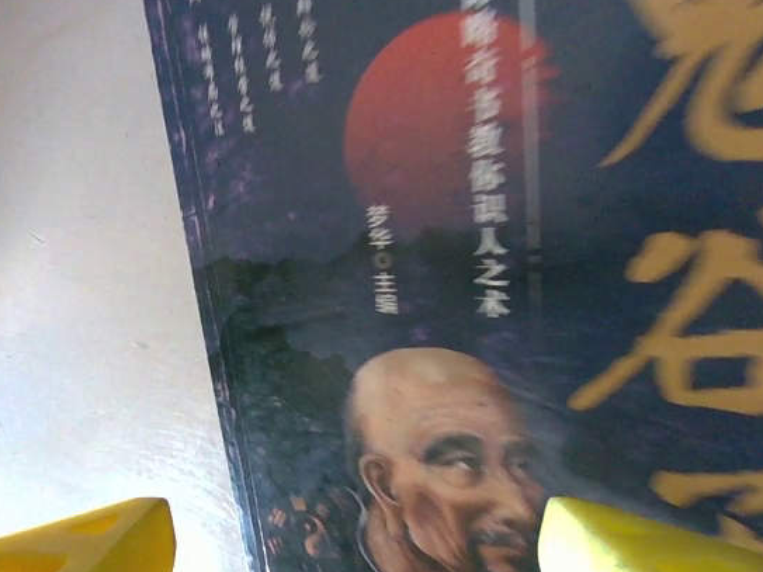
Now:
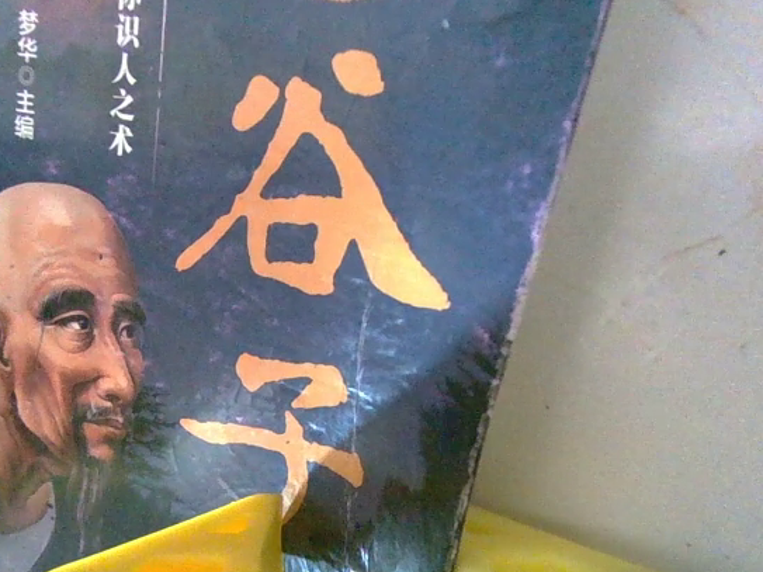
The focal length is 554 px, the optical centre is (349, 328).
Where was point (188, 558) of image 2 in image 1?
moved
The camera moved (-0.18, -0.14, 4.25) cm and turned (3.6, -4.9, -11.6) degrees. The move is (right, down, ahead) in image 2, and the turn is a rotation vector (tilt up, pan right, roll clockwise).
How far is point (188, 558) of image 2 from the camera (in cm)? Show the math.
Match in image 1: it moved, so can't triangulate
Depth by eye: about 7.1 cm
